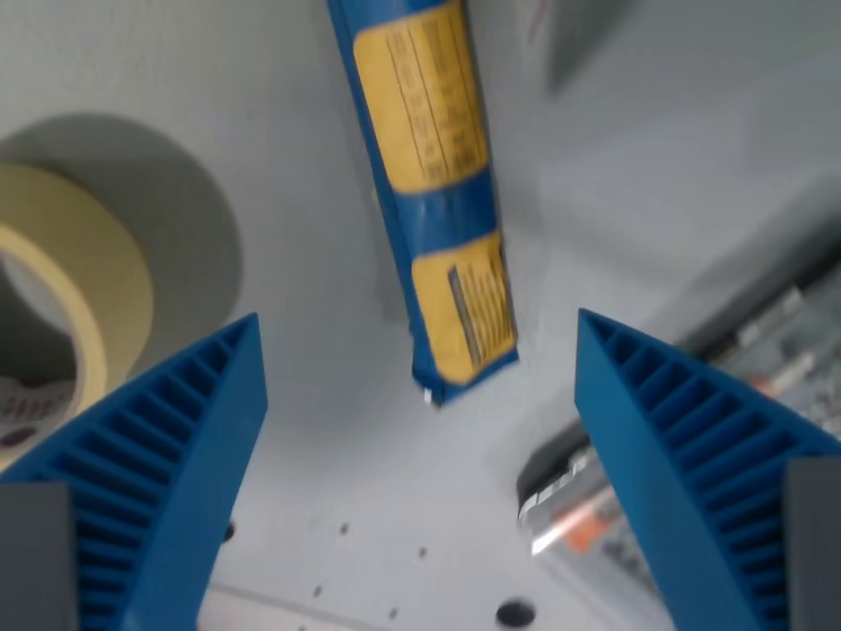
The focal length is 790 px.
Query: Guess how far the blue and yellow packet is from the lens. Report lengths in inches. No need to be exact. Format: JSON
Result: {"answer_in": 9}
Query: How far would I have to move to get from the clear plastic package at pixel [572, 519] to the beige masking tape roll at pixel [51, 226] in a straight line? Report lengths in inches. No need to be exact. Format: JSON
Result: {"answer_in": 8}
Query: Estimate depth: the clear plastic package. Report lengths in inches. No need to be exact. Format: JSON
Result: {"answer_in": 12}
